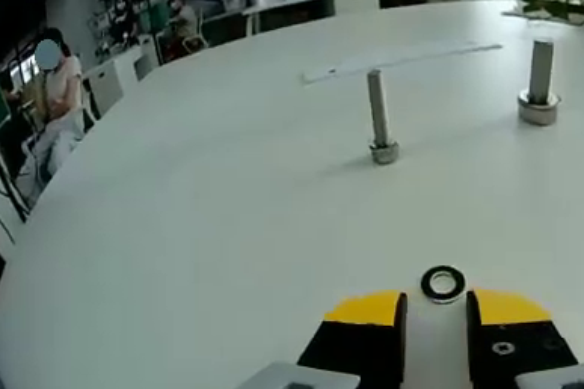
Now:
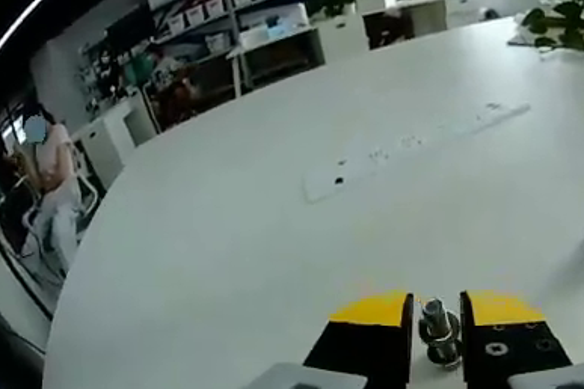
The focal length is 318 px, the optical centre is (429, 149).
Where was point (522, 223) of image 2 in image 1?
[468, 100]
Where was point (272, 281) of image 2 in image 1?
[261, 123]
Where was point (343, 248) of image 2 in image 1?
[323, 105]
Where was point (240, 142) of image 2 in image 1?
[252, 59]
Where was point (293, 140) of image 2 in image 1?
[298, 56]
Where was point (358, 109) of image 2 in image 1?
[358, 40]
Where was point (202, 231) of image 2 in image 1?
[209, 105]
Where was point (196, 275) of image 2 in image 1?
[197, 127]
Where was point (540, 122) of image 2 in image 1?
[507, 55]
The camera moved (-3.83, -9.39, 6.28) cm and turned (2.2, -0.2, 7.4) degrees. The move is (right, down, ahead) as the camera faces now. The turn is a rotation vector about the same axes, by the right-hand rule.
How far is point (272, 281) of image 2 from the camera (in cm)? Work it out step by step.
Same point in image 1: (261, 123)
Lens distortion: too large to triangulate
Depth ≈ 20.6 cm
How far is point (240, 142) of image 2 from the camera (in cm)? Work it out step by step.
Same point in image 1: (252, 59)
Lens distortion: too large to triangulate
Depth ≈ 45.9 cm
